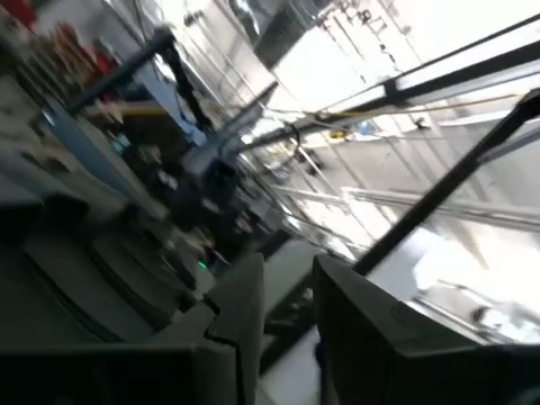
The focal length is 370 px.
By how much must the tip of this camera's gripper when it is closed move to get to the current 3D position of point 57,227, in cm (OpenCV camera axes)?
(-17.6, 0.0, 17.3)

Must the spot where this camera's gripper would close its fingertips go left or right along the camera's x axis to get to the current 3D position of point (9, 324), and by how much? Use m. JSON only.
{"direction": "left", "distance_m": 0.135}

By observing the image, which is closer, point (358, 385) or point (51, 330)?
point (358, 385)

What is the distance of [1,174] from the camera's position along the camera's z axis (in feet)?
0.682

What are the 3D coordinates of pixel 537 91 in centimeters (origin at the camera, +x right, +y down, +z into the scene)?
(61.1, -25.4, 85.3)

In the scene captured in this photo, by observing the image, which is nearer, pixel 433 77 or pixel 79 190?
pixel 79 190

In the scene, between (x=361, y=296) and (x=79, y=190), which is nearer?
(x=361, y=296)

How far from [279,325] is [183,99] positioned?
804 mm

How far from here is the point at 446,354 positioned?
0.046m

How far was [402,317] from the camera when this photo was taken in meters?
0.068

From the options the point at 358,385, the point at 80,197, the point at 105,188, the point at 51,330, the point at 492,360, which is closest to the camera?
the point at 492,360

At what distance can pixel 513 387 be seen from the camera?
0.037 metres

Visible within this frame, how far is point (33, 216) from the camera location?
0.699 ft

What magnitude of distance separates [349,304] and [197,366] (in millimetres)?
46

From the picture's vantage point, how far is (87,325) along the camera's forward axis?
0.225 meters

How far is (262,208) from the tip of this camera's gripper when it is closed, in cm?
48.0

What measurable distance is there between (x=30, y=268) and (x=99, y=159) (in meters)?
0.813

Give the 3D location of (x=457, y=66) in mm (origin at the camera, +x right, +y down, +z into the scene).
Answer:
(847, -615, 1679)

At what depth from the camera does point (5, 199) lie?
0.171 metres

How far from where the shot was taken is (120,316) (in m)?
0.275

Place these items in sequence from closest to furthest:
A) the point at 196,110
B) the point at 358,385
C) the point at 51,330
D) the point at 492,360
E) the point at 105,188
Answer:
the point at 492,360 → the point at 358,385 → the point at 51,330 → the point at 105,188 → the point at 196,110

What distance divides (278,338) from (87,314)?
61.7 centimetres

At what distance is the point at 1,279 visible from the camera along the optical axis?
19.2cm

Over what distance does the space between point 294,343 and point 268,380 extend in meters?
0.098

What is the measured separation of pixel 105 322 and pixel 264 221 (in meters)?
0.366

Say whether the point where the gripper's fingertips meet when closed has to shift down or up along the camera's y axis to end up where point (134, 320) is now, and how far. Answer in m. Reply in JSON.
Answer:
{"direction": "down", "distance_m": 0.075}

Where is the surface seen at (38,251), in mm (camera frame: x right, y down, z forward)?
(-160, 34, 243)
